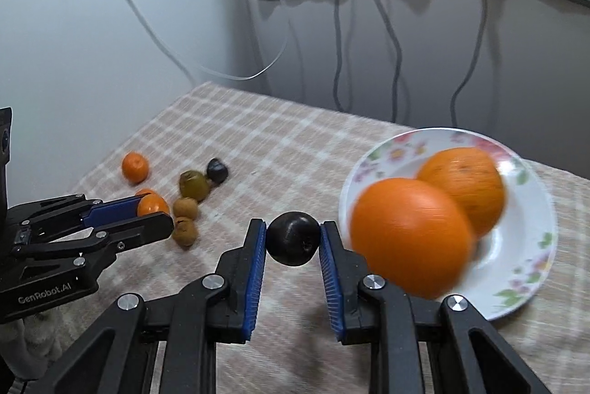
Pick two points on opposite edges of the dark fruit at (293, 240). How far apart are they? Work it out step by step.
True span ≈ 2.3 cm
Endpoints: (293, 211), (293, 266)
Apparent span = 266 − 211 = 55 px
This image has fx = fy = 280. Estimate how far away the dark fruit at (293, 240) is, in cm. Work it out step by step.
Distance from the camera = focal length × true span ÷ apparent span = 280 × 2.3 ÷ 55 = 11.7 cm
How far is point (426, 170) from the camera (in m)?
0.18
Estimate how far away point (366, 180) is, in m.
0.22
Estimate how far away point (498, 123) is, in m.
0.38
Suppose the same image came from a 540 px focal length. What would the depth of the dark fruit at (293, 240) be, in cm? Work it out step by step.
Distance from the camera = focal length × true span ÷ apparent span = 540 × 2.3 ÷ 55 = 22.6 cm
